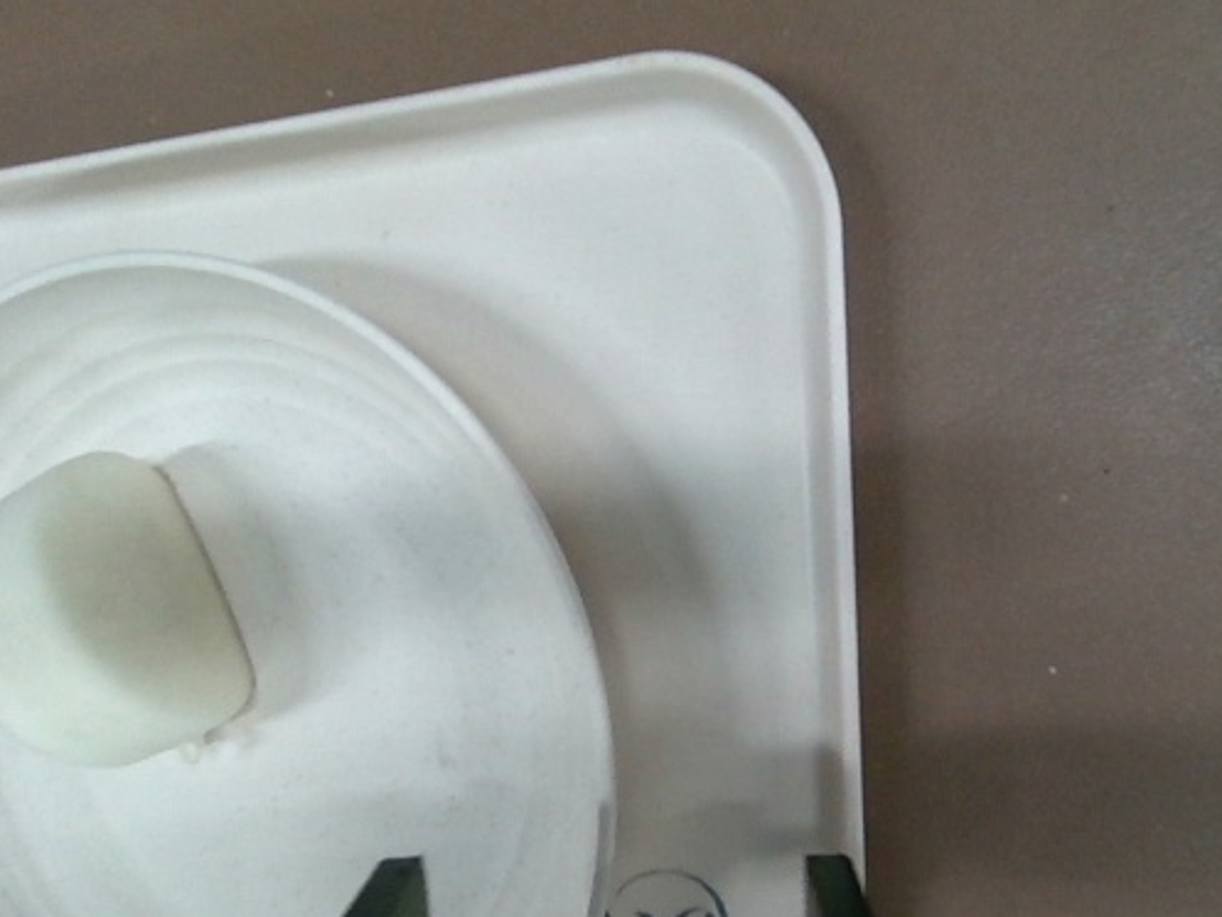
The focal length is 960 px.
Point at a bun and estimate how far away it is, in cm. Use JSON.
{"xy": [94, 608], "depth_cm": 17.6}
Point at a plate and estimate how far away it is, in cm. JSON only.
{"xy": [377, 596], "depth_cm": 20.3}
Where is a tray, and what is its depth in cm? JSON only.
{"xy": [697, 325], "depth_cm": 17.9}
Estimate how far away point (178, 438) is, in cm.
21.2
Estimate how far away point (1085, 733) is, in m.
0.17
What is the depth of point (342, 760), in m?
0.21
